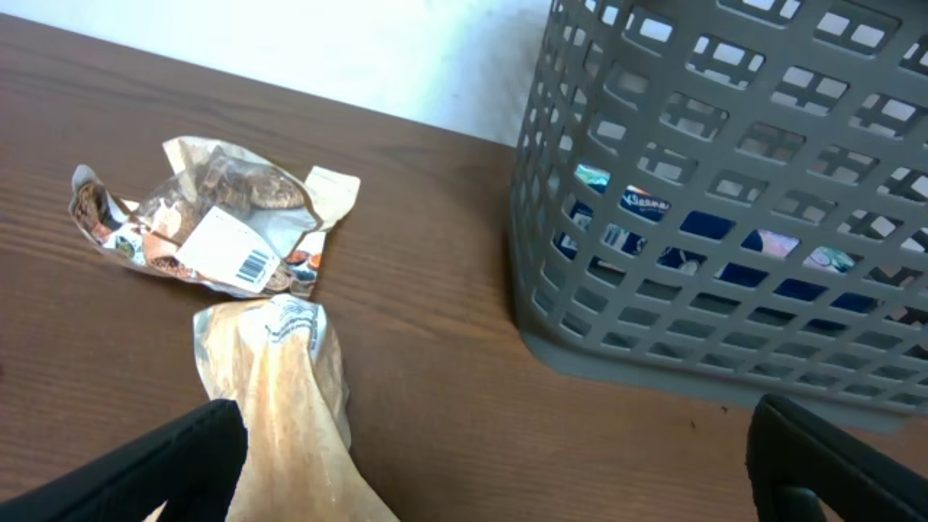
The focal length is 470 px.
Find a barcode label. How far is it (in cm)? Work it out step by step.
Position in the image: (224, 251)
Edge pixels: (194, 231), (268, 279)
Size in the image = √((268 − 194)² + (279 − 231)²) = 88 px
True size ≈ 4.9 cm
Distance = focal length × true size ÷ size in the image = 470 × 4.9 ÷ 88 = 26.2 cm
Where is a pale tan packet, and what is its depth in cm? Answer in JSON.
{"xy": [268, 350], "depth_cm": 21.5}
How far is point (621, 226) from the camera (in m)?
0.23
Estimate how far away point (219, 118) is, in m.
0.47
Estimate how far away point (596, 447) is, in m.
0.28
